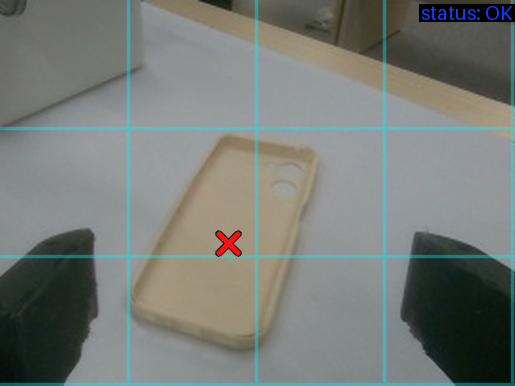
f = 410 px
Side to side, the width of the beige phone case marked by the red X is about 0.09 metres.
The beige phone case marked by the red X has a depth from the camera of 0.26 metres.
